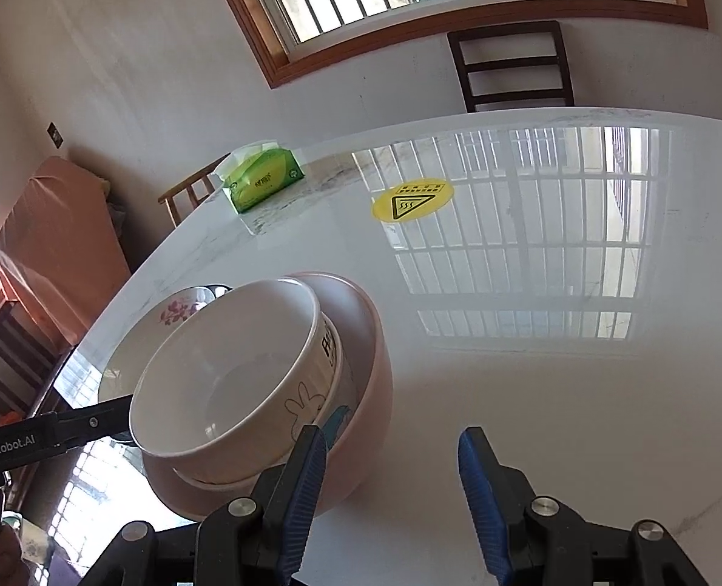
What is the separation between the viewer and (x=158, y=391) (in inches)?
6.92

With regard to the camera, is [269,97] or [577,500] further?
[269,97]

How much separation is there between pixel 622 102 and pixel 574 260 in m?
1.00

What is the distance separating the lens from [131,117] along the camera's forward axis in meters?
1.52

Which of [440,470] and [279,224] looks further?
[279,224]

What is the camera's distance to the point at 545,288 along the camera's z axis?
241 mm

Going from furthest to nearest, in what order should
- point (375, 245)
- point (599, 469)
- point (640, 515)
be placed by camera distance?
point (375, 245) → point (599, 469) → point (640, 515)

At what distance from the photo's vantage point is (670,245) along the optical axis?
221 mm

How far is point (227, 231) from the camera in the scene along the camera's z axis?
577mm

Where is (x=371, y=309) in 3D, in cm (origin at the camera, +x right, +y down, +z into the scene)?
(0.4, 0.7, 16.7)

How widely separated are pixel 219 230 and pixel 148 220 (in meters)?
1.88

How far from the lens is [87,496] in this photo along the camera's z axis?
261mm

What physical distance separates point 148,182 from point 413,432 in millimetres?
2170

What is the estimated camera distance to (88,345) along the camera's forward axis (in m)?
0.53

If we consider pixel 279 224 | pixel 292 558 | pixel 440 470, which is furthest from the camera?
pixel 279 224

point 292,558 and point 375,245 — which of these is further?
point 375,245

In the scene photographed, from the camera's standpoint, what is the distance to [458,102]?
1.05 metres

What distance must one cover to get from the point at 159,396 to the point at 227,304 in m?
0.07

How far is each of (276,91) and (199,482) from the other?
141.8cm

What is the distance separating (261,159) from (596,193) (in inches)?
19.74

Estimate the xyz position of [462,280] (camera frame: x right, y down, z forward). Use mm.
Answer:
(77, -10, 279)

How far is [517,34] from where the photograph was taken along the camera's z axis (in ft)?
2.69

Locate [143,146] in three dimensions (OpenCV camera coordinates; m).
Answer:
(-1.162, -0.812, 1.647)
